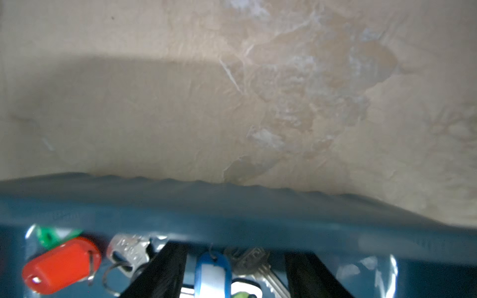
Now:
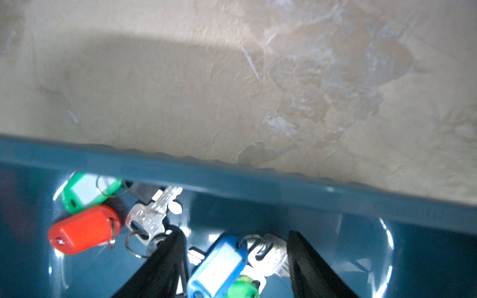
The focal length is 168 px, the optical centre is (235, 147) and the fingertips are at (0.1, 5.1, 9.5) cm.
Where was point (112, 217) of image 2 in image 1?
[90, 250]
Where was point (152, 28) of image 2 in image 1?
[126, 48]
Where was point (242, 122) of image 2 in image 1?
[225, 137]
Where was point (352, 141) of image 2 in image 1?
[342, 149]
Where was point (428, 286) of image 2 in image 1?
out of view
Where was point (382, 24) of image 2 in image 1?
[362, 27]
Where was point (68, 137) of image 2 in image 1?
[43, 166]
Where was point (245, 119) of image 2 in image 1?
[228, 134]
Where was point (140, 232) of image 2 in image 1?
[123, 264]
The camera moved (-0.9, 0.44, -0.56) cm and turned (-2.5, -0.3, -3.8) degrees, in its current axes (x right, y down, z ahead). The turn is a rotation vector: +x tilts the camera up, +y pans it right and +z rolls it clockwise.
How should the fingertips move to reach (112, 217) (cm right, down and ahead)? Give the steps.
In image 1: (90, 250)
Lens distortion: small
Corrected for the turn = (90, 250) rotated by (2.5, 0.3, 3.8) degrees = (89, 230)
Shift in x = 89 - 112 = -23 px
Pixels from centre = 89 - 235 = -146 px
Depth = (focal length × move right - pixels from centre × move ahead) / shift = (168 × (-0.9) - (-146) × (-0.56)) / (-23) = (-151.2 - 81.76) / (-23) = -232.96 / (-23) = 10.1 cm
Right of the camera ≈ -7.4 cm
Down from the camera ≈ 3.9 cm
From the fingertips = (right, down, depth) - fingertips = (-7.4, 3.9, 10.1) - (0.1, 5.1, 9.5) = (-7.5, -1.2, 0.6) cm
Would the fingertips close on that exact spot? no
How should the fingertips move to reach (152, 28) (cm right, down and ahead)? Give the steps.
In image 1: (126, 48)
Lens distortion: small
Corrected for the turn = (126, 48) rotated by (2.5, 0.3, 3.8) degrees = (131, 31)
Shift in x = 131 - 152 = -21 px
Pixels from centre = 131 - 235 = -104 px
Depth = (focal length × move right - pixels from centre × move ahead) / shift = (168 × (-0.9) - (-104) × (-0.56)) / (-21) = (-151.2 - 58.24) / (-21) = -209.44 / (-21) = 10.0 cm
Right of the camera ≈ -4.9 cm
Down from the camera ≈ -6.6 cm
From the fingertips = (right, down, depth) - fingertips = (-4.9, -6.6, 10.0) - (0.1, 5.1, 9.5) = (-5.0, -11.7, 0.5) cm
Would the fingertips close on that exact spot? no
